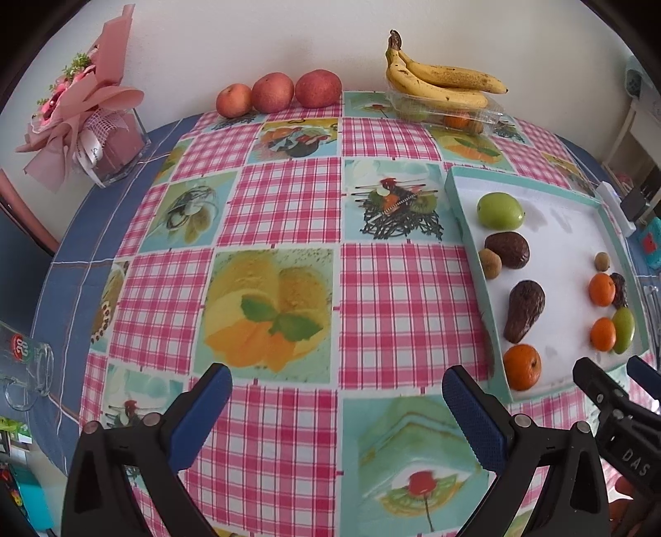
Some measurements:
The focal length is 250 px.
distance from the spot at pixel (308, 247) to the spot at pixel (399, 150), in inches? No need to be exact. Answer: 7 inches
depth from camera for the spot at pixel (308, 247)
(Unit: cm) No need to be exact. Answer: 22 centimetres
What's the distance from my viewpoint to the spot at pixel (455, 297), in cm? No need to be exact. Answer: 20 centimetres
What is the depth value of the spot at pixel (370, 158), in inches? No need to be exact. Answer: 11 inches
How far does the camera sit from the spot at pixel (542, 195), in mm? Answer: 228 millimetres
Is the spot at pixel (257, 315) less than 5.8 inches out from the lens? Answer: nope
